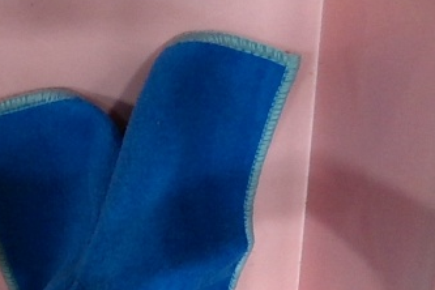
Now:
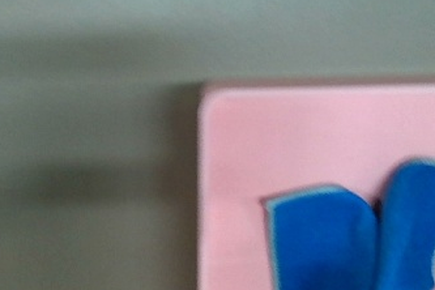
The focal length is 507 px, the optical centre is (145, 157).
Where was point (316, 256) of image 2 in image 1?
[50, 211]
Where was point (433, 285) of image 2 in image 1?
[248, 246]
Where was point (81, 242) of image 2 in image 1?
out of view
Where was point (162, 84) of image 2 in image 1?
out of view
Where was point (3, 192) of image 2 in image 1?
out of view
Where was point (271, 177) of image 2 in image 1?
out of view
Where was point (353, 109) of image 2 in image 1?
out of view
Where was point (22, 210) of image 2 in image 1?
out of view
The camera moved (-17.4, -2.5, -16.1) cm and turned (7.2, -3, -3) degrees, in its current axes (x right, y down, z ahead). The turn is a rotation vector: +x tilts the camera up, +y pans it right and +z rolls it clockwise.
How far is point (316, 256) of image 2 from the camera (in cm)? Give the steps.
Same point in image 1: (50, 211)
Lens distortion: small
With the camera's turn undone = (50, 211) rotated by (-7.2, 3, 3) degrees = (71, 271)
Parallax in x = 71 - 316 = -245 px
Pixels from centre = 71 - 145 = -74 px
Depth = (focal length · move right - pixels from centre · move ahead) / parallax = (507 · (-17.4) - (-74) · (-16.1)) / (-245) = (-8821.8 - 1191.4) / (-245) = -10013.2 / (-245) = 40.9 cm
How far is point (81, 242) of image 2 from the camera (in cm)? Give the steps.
Same point in image 1: out of view, so can't triangulate
Depth by eye ≈ 41.3 cm
